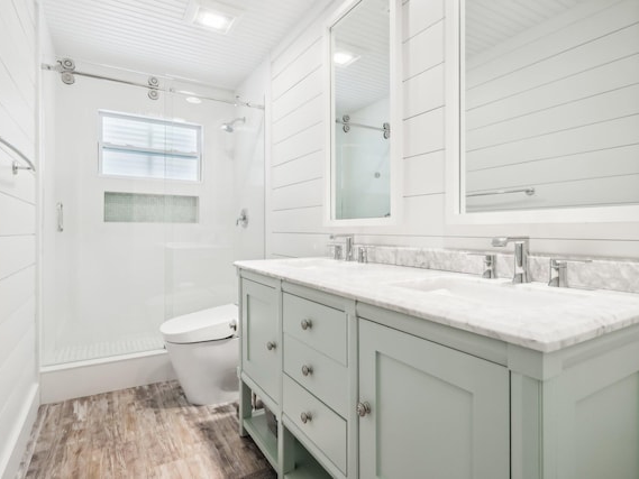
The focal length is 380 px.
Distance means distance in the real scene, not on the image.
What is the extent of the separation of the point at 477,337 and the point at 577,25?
37.9 inches

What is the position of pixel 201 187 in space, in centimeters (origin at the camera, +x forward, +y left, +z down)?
(276, 86, -38)

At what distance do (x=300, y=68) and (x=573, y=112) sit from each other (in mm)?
1677

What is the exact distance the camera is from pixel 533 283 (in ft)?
3.51

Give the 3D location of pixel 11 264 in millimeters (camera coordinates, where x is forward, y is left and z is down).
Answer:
(1556, 1258, 101)

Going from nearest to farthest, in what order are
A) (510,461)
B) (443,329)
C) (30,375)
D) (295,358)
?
(510,461), (443,329), (295,358), (30,375)

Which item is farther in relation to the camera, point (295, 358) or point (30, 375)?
point (30, 375)

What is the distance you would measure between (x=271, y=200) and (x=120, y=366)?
56.1 inches

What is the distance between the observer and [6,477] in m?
1.37

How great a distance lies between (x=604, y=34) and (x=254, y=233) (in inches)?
88.6

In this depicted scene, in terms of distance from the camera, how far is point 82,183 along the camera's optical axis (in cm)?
262

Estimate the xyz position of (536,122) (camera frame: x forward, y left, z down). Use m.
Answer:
(1.15, -0.67, -0.36)

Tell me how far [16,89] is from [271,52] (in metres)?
1.57

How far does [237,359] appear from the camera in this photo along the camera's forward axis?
210 centimetres

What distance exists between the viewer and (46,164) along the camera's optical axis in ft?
7.64

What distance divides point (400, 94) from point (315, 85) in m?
0.77

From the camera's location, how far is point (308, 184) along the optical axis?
225 cm

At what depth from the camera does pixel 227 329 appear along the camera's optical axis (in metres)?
2.05

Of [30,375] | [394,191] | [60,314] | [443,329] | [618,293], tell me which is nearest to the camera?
[443,329]

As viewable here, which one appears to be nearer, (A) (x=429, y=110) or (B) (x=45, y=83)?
(A) (x=429, y=110)

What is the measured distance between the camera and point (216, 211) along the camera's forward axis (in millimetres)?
2776

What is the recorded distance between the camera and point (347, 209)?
6.37ft

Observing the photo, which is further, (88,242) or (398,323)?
(88,242)
